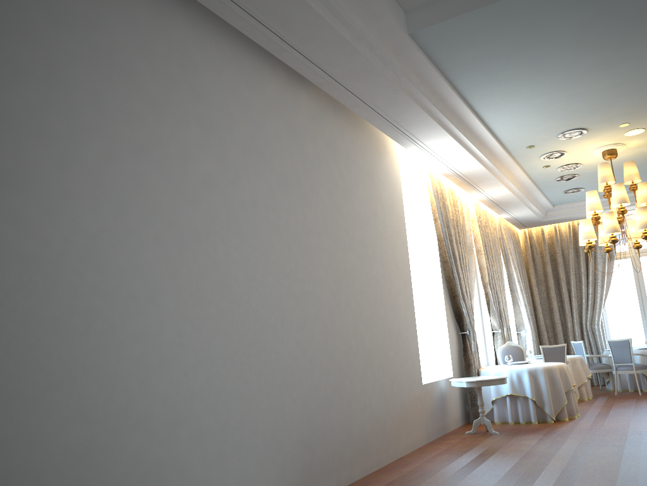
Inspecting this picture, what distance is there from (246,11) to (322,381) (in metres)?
3.41

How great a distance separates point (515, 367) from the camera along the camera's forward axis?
8.89 metres

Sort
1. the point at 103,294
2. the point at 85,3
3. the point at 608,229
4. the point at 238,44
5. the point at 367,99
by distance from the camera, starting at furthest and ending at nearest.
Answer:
the point at 608,229, the point at 367,99, the point at 238,44, the point at 85,3, the point at 103,294

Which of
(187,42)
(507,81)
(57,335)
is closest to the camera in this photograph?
(57,335)

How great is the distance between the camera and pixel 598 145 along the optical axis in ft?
30.7

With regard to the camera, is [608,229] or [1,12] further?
[608,229]

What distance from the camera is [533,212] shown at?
42.5 feet

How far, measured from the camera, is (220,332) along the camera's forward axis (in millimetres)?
4288

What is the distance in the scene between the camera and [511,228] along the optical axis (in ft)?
46.4

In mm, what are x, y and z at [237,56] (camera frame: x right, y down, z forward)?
(-779, -1692, 5096)

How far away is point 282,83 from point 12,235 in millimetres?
3374

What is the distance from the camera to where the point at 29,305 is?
3005mm

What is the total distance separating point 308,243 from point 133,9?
104 inches

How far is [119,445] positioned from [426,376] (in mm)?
6511

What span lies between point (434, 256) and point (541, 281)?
6607 mm

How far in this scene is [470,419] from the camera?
9296 mm

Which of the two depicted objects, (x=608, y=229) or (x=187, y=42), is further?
(x=608, y=229)

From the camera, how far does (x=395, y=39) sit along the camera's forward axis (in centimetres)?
551

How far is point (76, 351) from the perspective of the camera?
3.20 meters

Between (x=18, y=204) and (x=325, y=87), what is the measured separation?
3.66 m

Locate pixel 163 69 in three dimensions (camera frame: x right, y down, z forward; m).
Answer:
(-1.20, -1.31, 4.22)

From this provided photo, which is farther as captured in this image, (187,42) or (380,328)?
(380,328)

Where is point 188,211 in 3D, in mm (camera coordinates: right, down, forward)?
(-1012, -235, 4202)
